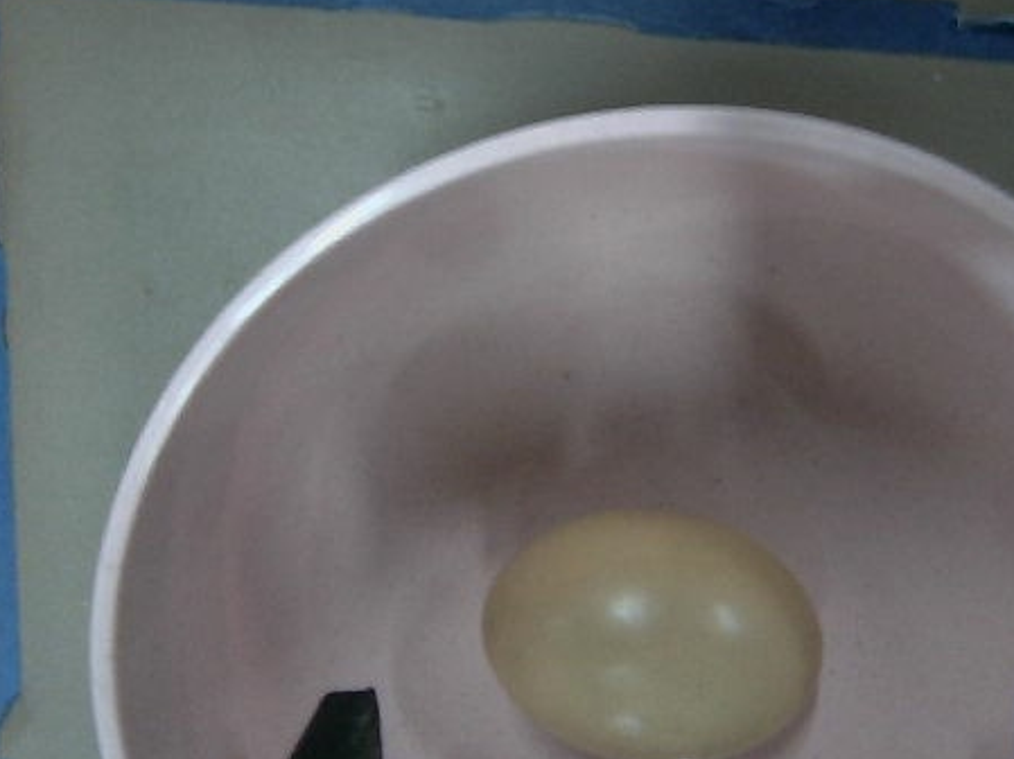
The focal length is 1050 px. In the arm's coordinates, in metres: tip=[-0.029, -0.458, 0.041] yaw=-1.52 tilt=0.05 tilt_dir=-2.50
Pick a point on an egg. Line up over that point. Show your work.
Egg: at (647, 633)
Where the gripper would land: (688, 694)
Gap right in the image ≈ -0.006 m
Gap up in the image ≈ 0.010 m
Image right, in the arm's axes = (cos(yaw), sin(yaw)) = (cos(-1.52), sin(-1.52)) = (0.051, -0.999)
Image up, in the arm's axes = (-sin(yaw), cos(yaw)) = (0.999, 0.051)
Move = gap right × image right + gap up × image up = -0.006 × (0.051, -0.999) + 0.010 × (0.999, 0.051) = (0.010, 0.007) m
New position = tip + move = (-0.029, -0.458) + (0.010, 0.007) = (-0.019, -0.451) m
Length of the move = √(0.010² + 0.007²) = 0.012 m
Lined up before moving (within 0.02 m)? 0.012 < 0.02, so yes
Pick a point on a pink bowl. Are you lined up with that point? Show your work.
Pink bowl: at (778, 324)
Where the gripper would land: (688, 694)
Gap right in the image ≈ 0.019 m
Gap up in the image ≈ 0.055 m
Image right, in the arm's axes = (cos(yaw), sin(yaw)) = (cos(-1.52), sin(-1.52)) = (0.051, -0.999)
Image up, in the arm's axes = (-sin(yaw), cos(yaw)) = (0.999, 0.051)
Move = gap right × image right + gap up × image up = 0.019 × (0.051, -0.999) + 0.055 × (0.999, 0.051) = (0.056, -0.016) m
New position = tip + move = (-0.029, -0.458) + (0.056, -0.016) = (0.027, -0.474) m
Length of the move = √(0.056² + (-0.016)²) = 0.058 m
Lined up (within 0.02 m)? 0.058 ≥ 0.02, so no
